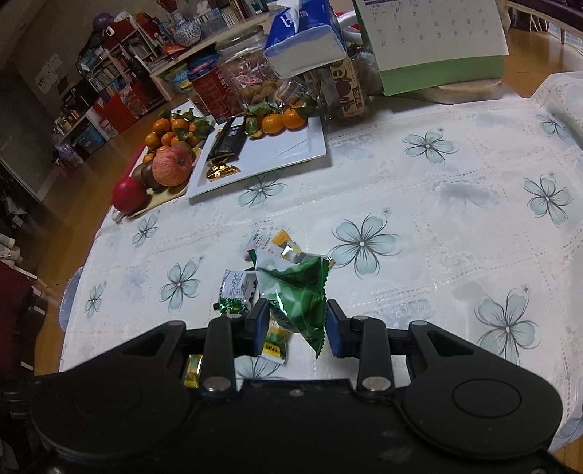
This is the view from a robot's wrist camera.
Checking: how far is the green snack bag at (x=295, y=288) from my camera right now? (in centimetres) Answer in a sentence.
Measured from the camera, the green snack bag at (x=295, y=288) is 14.0 cm away.
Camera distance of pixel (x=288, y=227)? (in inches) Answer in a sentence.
The z-distance from the camera to pixel (x=288, y=227) is 13.6 in.
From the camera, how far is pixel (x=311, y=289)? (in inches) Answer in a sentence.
The range from the camera to pixel (x=311, y=289) is 5.4 in.
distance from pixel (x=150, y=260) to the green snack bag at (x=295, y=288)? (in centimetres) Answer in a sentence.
The straight-line distance between pixel (x=150, y=260) and the green snack bag at (x=295, y=288) is 36.7 cm.
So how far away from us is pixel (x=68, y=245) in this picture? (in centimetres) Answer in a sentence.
The estimated depth of pixel (x=68, y=245) from the camera is 149.7 cm.
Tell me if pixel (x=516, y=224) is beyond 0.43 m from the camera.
No.
